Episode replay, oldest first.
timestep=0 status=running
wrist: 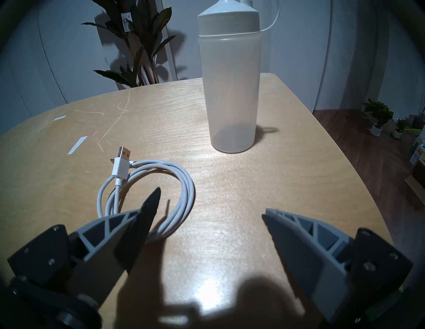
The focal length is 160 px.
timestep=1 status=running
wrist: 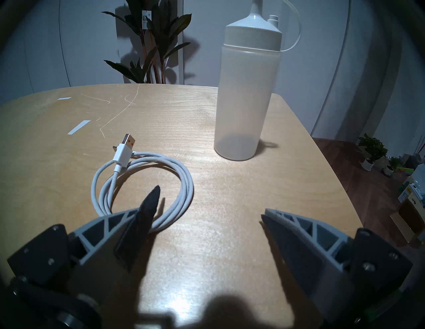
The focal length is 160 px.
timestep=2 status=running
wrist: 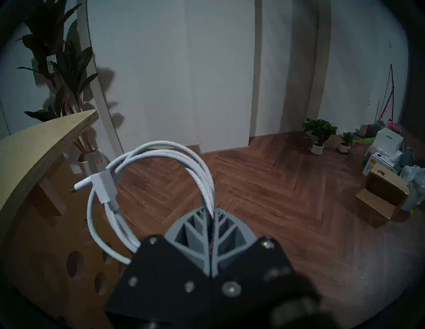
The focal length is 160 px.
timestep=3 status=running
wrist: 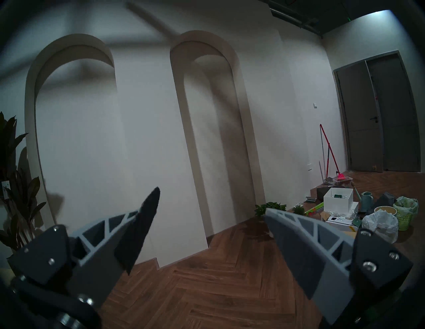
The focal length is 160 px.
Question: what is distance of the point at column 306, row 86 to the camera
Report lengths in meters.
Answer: Depth: 2.573 m.

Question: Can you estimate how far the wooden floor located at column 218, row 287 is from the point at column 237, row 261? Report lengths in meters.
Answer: I get 0.293 m.

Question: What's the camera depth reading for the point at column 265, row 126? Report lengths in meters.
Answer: The camera is 1.875 m from the point at column 265, row 126.

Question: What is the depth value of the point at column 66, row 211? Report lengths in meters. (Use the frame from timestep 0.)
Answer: I'd estimate 0.143 m.

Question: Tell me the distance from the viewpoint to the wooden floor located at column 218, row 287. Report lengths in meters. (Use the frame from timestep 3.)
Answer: It's 1.049 m away.

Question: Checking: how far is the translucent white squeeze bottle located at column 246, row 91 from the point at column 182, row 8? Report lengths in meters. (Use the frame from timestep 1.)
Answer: 1.527 m

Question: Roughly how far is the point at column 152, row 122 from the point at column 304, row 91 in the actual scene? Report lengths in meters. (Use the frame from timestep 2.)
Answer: It comes to 1.653 m.

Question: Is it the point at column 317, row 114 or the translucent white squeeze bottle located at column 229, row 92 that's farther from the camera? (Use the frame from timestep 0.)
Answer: the point at column 317, row 114

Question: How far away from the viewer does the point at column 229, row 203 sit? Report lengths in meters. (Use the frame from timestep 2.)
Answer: Roughly 1.062 m.

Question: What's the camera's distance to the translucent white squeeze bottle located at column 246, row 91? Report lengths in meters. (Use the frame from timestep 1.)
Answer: 0.130 m from the camera.

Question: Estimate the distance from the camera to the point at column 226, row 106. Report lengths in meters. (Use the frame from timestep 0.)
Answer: That's 0.137 m.

